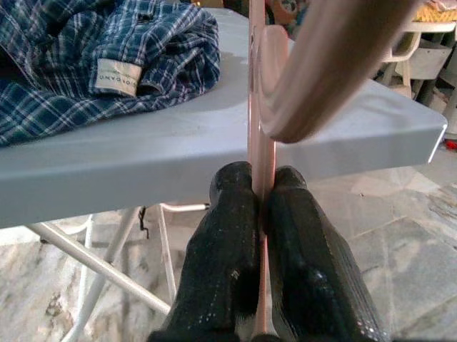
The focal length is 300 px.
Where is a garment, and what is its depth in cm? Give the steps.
Location: (96, 60)
Endpoints: (21, 73), (219, 73)
Size in pixels = 219 − 21 = 198 px
Physical size ≈ 15.4 cm
Depth = focal length × physical size ÷ size in pixels = 300 × 15.4 ÷ 198 = 23.3 cm
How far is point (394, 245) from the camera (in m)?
1.105
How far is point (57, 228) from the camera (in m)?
0.456
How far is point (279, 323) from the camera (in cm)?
6.7
